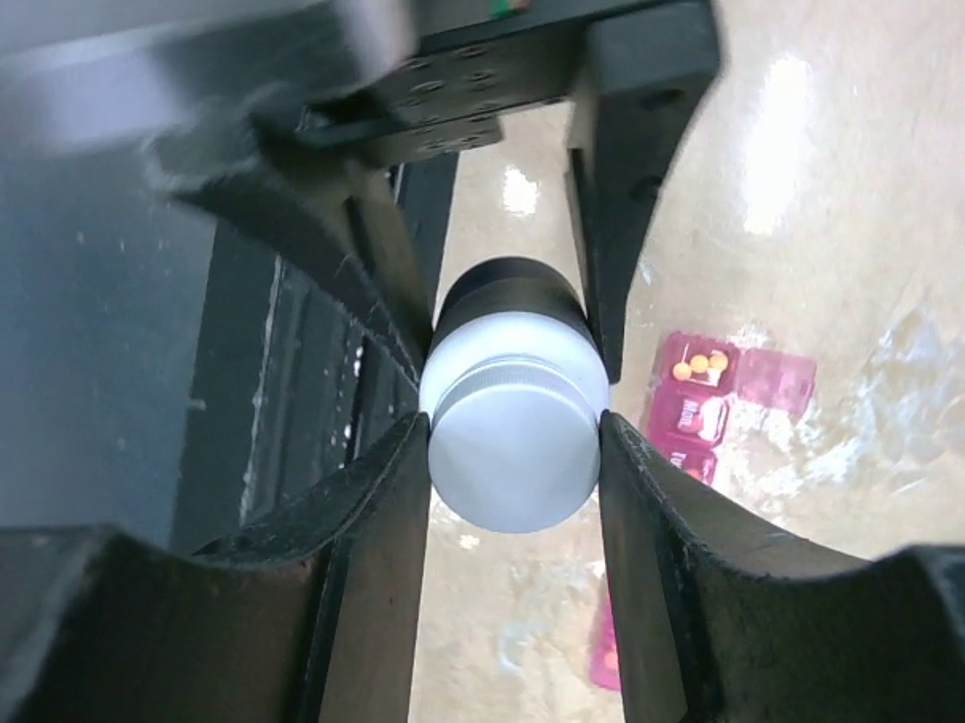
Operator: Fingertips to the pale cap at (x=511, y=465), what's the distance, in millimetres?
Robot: Around 14 millimetres.
